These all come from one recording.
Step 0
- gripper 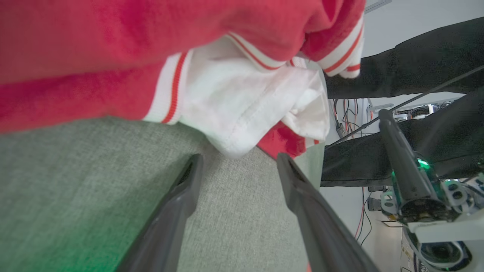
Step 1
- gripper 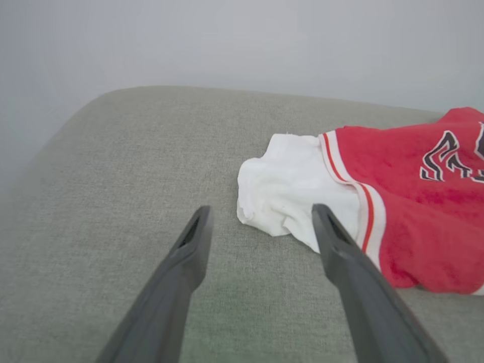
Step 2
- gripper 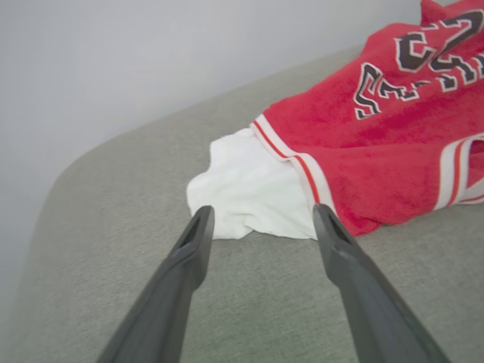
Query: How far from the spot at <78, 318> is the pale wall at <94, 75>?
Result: 40.1 cm
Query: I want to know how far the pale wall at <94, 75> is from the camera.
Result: 45.2 cm
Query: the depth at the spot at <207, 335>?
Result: 17.5 cm
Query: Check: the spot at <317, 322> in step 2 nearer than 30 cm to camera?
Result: yes
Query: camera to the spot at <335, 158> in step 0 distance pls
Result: 61.1 cm
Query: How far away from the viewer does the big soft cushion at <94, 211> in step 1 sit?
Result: 22.5 cm
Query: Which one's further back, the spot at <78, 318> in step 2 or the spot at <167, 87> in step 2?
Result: the spot at <167, 87> in step 2
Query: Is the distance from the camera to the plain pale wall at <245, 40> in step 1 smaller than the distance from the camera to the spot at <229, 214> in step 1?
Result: no
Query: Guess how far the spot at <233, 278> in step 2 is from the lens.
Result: 19.1 cm
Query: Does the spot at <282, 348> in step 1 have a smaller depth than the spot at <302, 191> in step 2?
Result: yes
